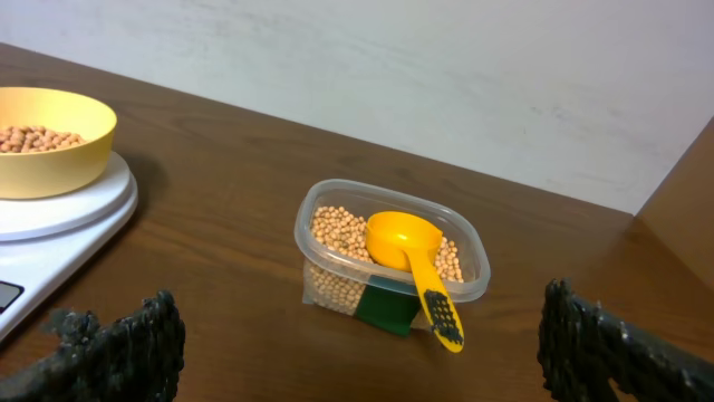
Looking at the image, does the yellow measuring spoon located at [403, 236] sit to the right of the end effector?
yep
How far laterally do the gripper fingers have to travel to be aligned with the scale located at [56, 228]? Give it in centimeters. Just the number. Count right as positive.
-21.9
The yellow measuring spoon located at [403, 236] — how far ahead of the fingertips along the approach axis? Give it in centimeters. Just the number.
19.8
if the hand moves 7.8 cm straight ahead, does it still fall short of the bowl located at [40, 174]
yep
